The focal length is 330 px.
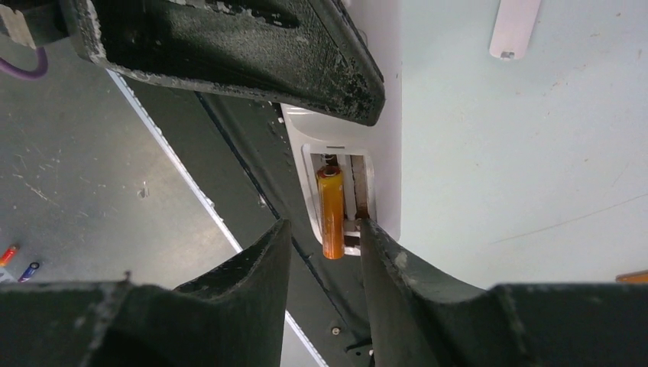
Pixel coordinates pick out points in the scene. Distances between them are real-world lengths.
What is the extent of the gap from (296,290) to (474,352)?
0.36m

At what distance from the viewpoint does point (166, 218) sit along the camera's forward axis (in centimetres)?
37.2

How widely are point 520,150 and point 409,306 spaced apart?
11.01 inches

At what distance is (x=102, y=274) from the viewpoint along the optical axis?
42.2cm

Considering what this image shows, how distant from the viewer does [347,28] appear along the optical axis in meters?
0.09

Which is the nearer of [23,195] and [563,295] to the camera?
[563,295]

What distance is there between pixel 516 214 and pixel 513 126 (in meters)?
0.09

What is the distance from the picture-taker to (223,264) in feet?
0.29

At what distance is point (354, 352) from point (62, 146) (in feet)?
1.35

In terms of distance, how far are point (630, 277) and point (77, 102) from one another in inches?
22.65

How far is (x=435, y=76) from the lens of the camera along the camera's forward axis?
0.27m

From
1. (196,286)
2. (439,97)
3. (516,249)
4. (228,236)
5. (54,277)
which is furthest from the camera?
(54,277)

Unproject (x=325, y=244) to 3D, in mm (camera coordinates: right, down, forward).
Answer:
(0, 27, 152)

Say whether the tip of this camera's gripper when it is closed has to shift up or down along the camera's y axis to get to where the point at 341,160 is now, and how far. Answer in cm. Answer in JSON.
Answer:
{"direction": "up", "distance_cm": 2.7}

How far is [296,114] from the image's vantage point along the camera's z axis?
11.5 cm

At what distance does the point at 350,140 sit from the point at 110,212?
0.37 metres

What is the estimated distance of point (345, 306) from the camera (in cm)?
38.7

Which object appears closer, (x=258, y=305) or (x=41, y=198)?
(x=258, y=305)

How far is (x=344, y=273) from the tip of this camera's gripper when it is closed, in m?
0.23

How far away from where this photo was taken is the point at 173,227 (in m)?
0.38

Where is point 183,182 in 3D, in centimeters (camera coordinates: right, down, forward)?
(-15.3, -0.3, 34.9)

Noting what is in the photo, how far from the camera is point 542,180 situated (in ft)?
0.97

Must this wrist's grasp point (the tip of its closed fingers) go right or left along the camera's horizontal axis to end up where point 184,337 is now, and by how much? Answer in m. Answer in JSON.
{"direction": "left", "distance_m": 0.019}

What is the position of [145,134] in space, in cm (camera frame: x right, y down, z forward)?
(-18.5, -5.1, 33.3)

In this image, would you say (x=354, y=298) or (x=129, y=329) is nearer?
(x=129, y=329)

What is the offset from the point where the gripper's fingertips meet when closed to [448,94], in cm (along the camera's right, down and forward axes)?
(10.4, -9.4, 12.8)

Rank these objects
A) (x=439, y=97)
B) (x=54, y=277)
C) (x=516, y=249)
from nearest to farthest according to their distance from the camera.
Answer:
(x=439, y=97), (x=516, y=249), (x=54, y=277)
